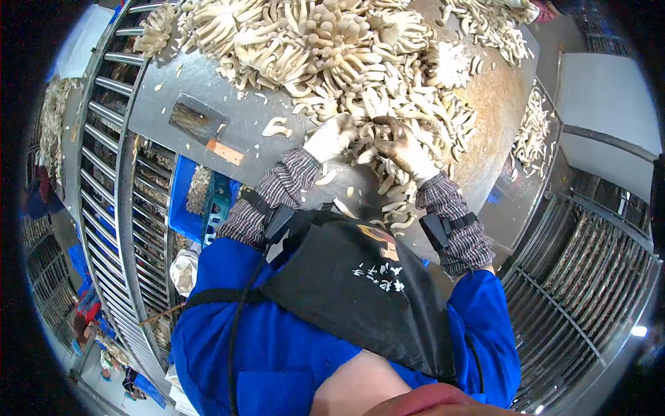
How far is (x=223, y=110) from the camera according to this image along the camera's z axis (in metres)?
0.459

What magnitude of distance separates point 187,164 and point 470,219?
1386 mm

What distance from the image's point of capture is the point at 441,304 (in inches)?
10.45

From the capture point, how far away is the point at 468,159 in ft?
1.938

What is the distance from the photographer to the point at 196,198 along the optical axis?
1.197 metres

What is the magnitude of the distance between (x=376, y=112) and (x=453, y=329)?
457 mm

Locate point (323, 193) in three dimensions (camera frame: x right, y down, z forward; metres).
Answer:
(-0.056, -0.039, 0.576)

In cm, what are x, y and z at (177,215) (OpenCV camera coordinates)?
(-109.9, 4.9, 107.6)

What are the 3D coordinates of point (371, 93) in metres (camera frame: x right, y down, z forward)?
(0.065, -0.279, 0.462)

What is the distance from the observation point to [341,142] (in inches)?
15.50

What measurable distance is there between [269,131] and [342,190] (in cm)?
25.1

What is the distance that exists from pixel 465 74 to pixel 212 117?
0.668 metres

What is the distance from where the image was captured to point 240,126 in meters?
0.484

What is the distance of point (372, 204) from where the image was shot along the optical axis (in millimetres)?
605

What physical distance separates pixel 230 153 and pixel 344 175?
311 millimetres

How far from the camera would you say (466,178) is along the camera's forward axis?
0.620 meters

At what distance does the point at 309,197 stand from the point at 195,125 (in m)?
0.395

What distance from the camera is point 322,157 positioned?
0.395m
